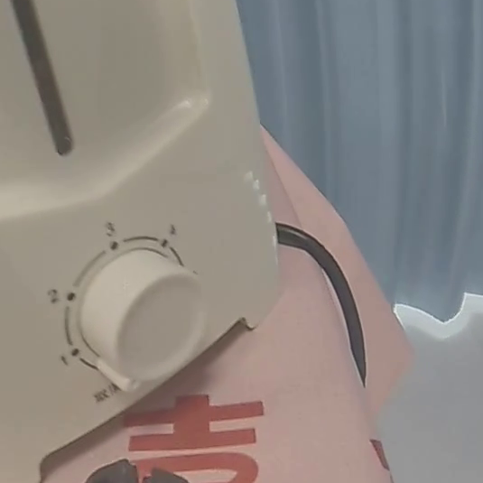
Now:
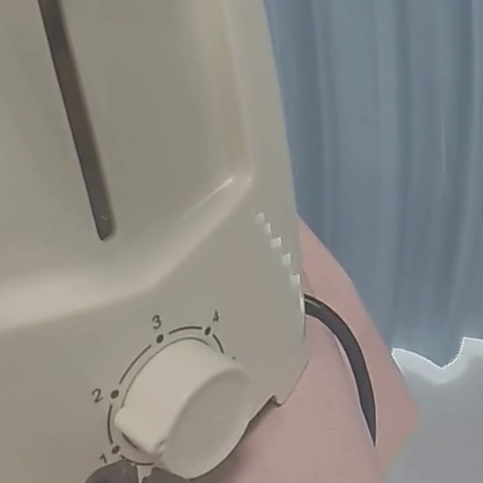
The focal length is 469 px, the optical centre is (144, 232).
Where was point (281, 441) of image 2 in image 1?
[259, 349]
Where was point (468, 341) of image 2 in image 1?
[469, 297]
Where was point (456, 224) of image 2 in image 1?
[457, 179]
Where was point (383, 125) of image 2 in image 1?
[382, 79]
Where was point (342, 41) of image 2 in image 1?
out of view
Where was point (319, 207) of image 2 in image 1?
[319, 162]
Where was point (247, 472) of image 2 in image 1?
[227, 375]
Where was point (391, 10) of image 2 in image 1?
out of view
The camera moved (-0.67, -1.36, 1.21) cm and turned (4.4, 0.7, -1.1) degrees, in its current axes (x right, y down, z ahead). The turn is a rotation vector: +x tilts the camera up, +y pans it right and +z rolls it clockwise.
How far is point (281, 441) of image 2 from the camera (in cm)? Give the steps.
In image 1: (259, 349)
Lens distortion: too large to triangulate
Depth ≈ 13.1 cm
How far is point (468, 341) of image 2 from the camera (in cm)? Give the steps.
In image 1: (469, 297)
Lens distortion: too large to triangulate
Depth ≈ 106.7 cm
